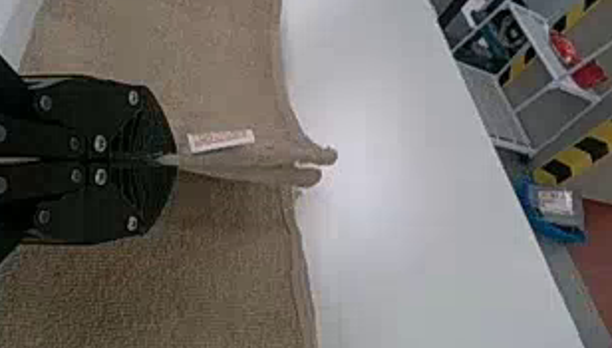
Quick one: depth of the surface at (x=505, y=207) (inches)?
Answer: 17.2 in
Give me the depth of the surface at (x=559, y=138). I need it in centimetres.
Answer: 206.5 cm
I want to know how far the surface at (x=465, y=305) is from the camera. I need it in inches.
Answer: 13.4 in
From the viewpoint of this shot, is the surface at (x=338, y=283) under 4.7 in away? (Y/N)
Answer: N
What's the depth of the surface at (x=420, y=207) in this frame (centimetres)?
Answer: 37.9 cm
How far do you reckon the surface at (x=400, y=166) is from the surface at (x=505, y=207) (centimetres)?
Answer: 13.0 cm
